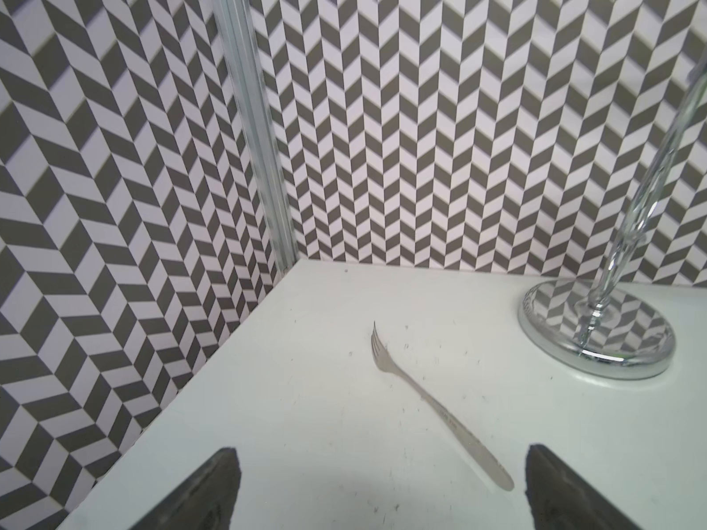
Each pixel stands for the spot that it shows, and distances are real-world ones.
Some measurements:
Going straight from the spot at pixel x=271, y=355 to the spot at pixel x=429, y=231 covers 28 cm.
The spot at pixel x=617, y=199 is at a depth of 37 cm.
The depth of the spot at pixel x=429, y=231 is 46 cm.
